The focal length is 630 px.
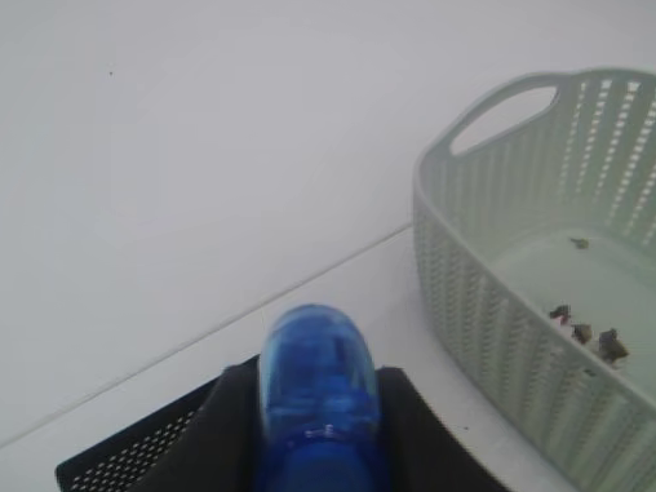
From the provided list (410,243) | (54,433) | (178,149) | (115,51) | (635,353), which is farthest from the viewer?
(115,51)

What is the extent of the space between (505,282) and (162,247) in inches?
8.07

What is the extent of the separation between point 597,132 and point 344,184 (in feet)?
0.462

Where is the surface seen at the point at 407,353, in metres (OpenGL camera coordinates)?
(0.038, -0.051, -0.305)

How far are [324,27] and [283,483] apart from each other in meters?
0.477

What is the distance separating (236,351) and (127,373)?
0.052 m

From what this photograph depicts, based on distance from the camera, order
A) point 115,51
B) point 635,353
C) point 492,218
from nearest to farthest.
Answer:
1. point 635,353
2. point 492,218
3. point 115,51

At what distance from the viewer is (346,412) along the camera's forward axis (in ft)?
0.286

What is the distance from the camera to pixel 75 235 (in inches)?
14.15

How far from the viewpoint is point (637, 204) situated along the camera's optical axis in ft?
1.103

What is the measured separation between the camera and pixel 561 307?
0.301 meters

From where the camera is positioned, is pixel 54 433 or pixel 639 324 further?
pixel 639 324

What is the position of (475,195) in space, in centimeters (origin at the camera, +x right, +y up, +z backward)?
(7.1, 2.4, -31.1)

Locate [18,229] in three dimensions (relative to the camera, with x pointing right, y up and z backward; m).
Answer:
(-0.179, 0.010, -0.363)

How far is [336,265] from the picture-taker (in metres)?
0.345

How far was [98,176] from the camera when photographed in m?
0.394

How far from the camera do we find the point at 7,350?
12.04 inches

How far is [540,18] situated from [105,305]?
0.406 meters

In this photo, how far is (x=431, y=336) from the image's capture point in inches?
12.25

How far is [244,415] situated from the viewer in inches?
3.87

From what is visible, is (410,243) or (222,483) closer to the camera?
(222,483)

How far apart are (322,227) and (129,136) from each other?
0.155 metres

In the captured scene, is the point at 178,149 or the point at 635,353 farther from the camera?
the point at 178,149
